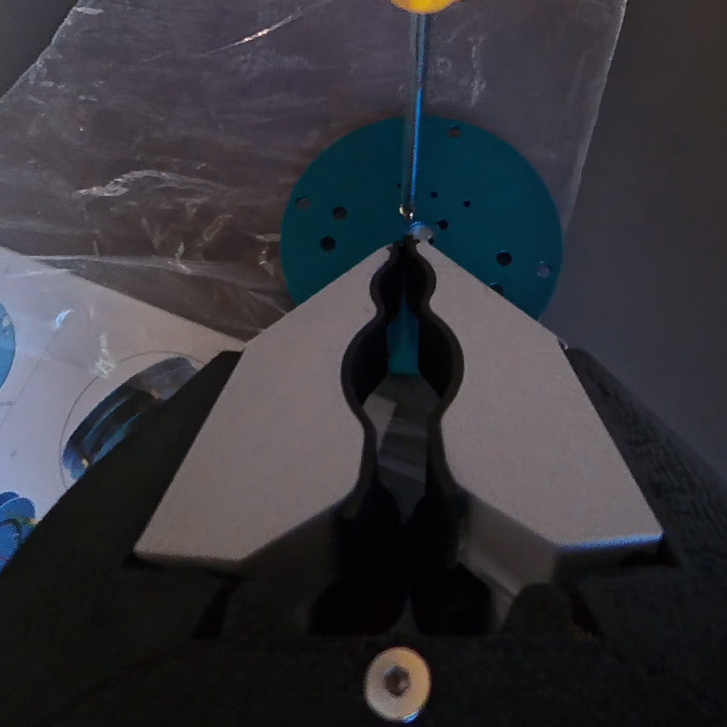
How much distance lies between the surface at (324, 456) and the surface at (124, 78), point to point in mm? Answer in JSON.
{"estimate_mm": 162}
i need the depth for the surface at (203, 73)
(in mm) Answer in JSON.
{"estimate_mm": 176}
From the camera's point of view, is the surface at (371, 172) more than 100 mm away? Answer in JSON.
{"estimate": true}
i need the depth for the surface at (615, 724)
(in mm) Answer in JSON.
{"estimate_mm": 50}
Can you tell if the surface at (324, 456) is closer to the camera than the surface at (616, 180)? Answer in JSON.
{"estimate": true}
